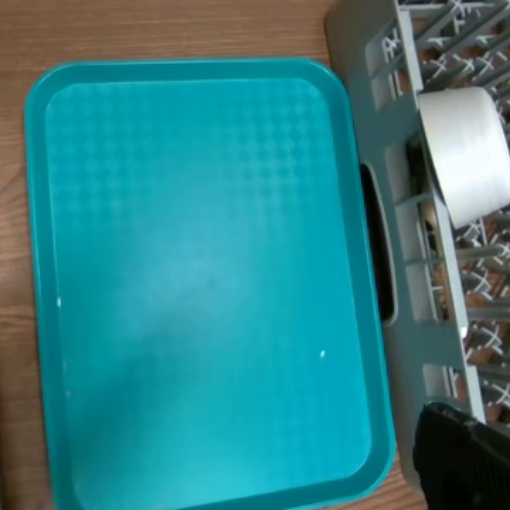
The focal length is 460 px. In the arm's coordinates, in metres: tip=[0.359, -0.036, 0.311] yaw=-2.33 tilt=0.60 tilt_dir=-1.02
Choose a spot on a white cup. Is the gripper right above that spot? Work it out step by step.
White cup: pixel (459, 118)
Going straight down, the gripper lands at: (134, 337)
Gap right in the image ≈ 0.230 m
Gap up in the image ≈ 0.167 m
Image right, in the arm's axes = (cos(yaw), sin(yaw)) = (cos(-2.33), sin(-2.33)) = (-0.688, -0.725)
Image up, in the arm's axes = (-sin(yaw), cos(yaw)) = (0.725, -0.688)
Move = gap right × image right + gap up × image up = 0.230 × (-0.688, -0.725) + 0.167 × (0.725, -0.688) = (-0.037, -0.282) m
Target = tip + move = (0.359, -0.036) + (-0.037, -0.282) = (0.322, -0.318) m
Distance to move = √((-0.037)² + (-0.282)²) = 0.284 m
Lined up (within 0.02 m)? 0.284 ≥ 0.02, so no
